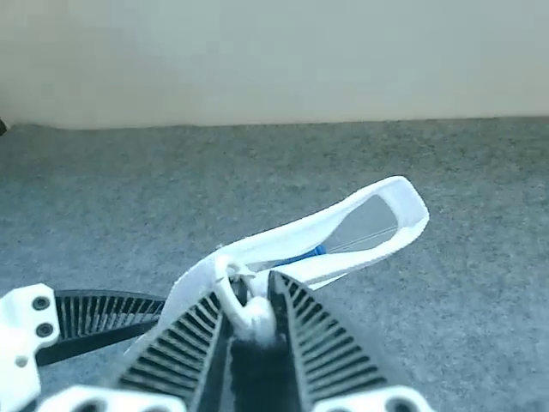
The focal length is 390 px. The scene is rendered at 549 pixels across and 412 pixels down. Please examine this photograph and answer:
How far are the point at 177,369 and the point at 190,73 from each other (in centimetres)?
60.2

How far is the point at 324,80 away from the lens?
1.937ft

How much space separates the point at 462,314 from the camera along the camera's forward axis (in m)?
0.35

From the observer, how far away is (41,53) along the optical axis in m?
0.64

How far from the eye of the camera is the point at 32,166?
0.68 m

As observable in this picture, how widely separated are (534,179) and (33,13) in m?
0.75

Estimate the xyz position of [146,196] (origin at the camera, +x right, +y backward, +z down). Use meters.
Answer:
(-0.204, -0.565, -0.014)

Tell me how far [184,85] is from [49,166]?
0.915ft

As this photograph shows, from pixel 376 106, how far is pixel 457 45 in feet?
0.45

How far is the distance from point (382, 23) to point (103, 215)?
0.47 meters

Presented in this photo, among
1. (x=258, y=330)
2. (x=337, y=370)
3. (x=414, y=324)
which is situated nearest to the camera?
(x=337, y=370)

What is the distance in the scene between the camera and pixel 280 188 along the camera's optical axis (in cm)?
53.2

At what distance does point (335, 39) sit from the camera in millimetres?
546

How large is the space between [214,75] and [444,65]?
345 millimetres

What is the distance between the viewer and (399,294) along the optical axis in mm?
379

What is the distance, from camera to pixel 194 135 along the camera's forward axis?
0.68 meters

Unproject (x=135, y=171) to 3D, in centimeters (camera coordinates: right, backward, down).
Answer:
(-24.0, -62.1, -5.6)

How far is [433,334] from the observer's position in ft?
1.13

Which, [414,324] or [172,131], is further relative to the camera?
[172,131]

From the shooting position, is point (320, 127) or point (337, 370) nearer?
point (337, 370)

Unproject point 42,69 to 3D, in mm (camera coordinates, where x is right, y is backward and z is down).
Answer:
(-416, -662, -233)

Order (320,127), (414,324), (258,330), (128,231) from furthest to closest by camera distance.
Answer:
(320,127), (128,231), (414,324), (258,330)

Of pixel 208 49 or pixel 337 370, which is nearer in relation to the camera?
pixel 337 370
